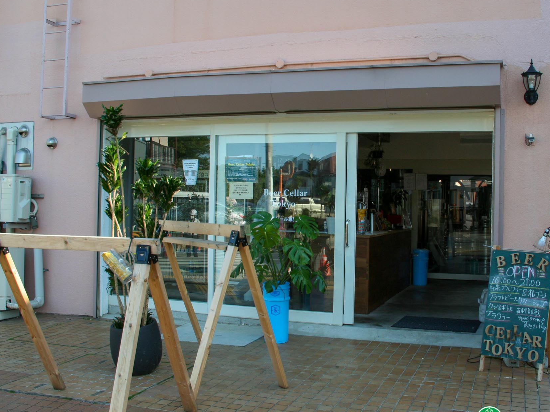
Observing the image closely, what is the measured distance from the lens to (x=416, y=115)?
20.5 ft

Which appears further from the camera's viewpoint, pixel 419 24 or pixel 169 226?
pixel 419 24

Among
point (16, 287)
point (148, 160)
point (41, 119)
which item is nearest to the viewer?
point (16, 287)

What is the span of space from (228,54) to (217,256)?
2610 mm

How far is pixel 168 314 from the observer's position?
402cm

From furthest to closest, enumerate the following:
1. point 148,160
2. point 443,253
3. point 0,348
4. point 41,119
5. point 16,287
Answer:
1. point 443,253
2. point 41,119
3. point 0,348
4. point 148,160
5. point 16,287

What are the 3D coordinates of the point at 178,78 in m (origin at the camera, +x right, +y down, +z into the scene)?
(-1.21, -1.59, 6.72)

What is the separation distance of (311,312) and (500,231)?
8.06 feet

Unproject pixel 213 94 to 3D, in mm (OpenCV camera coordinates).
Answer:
(-748, -1356, 6516)

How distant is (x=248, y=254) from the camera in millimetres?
4285

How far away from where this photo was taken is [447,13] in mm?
6023

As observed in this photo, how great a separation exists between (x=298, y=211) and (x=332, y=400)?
2.91 metres

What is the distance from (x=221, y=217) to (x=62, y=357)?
2.58 metres

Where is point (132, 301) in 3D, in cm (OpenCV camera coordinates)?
(-92, 62, 346)

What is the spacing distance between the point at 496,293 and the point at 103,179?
3.96 metres

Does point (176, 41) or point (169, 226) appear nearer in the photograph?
point (169, 226)

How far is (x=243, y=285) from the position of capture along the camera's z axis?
701cm

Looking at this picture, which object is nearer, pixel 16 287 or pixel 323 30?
pixel 16 287

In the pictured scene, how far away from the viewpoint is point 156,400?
14.6 feet

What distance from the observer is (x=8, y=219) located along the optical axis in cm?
728

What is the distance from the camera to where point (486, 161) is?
1070cm

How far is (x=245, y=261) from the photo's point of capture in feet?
14.0

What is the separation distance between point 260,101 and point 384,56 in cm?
153
